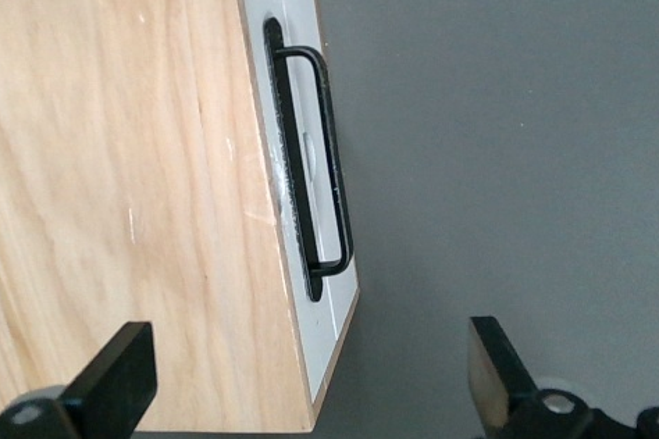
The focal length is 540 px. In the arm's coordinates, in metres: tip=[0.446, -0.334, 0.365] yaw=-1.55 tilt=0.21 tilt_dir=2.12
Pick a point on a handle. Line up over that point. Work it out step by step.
Handle: pixel (317, 270)
Where the gripper would land: (405, 140)
Error right in the picture: about -0.051 m
Error up in the picture: about -0.067 m
Picture right, in the arm's axes = (cos(yaw), sin(yaw)) = (cos(-1.55), sin(-1.55)) = (0.021, -1.000)
Picture up, in the arm's axes = (-sin(yaw), cos(yaw)) = (1.000, 0.021)
Move = error right * picture right + error up * picture up = -0.051 * (0.021, -1.000) + (-0.067) * (1.000, 0.021) = (-0.068, 0.050) m
New position = tip + move = (0.446, -0.334) + (-0.068, 0.050) = (0.378, -0.284) m
Distance to move = sqrt((-0.068)^2 + 0.050^2) = 0.084 m
Lined up already (within 0.02 m)? 0.084 >= 0.02, so no
